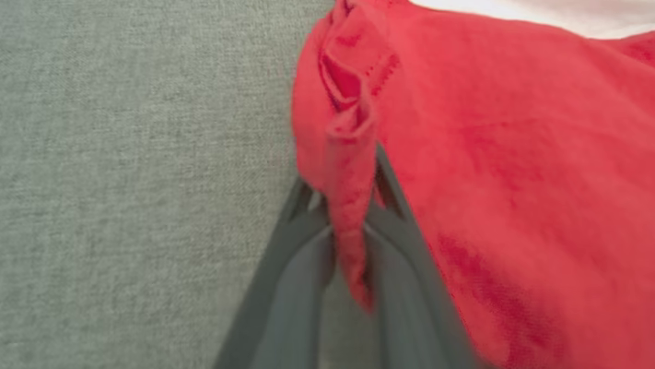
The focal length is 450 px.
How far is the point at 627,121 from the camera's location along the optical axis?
0.452ft

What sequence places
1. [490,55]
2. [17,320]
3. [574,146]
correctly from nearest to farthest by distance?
[17,320] < [574,146] < [490,55]

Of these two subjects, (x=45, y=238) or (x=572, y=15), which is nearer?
(x=45, y=238)

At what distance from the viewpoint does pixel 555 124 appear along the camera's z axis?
135mm

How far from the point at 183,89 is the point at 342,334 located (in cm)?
9.3

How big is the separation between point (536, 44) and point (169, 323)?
0.145m

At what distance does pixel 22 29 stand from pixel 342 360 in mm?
162

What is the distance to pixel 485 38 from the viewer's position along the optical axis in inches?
6.23

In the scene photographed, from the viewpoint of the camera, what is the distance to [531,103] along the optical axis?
0.140 m

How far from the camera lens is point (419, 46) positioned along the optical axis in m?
0.161

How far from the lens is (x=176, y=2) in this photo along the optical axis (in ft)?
0.571

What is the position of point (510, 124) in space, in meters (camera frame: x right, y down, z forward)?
(0.057, -0.019, 0.138)

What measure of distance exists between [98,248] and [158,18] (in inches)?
3.72

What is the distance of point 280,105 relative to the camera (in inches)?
5.83

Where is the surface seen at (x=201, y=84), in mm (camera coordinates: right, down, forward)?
(-43, -34, 151)

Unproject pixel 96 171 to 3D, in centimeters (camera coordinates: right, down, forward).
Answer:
(-6.7, -0.4, 13.2)

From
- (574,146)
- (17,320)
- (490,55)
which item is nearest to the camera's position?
(17,320)

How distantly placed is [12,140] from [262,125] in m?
0.076

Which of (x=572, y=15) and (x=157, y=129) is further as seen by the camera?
(x=572, y=15)

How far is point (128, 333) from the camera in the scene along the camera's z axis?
4.36 inches

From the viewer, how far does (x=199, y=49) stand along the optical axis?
0.161 meters

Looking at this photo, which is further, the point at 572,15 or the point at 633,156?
the point at 572,15

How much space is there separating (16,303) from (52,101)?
66mm
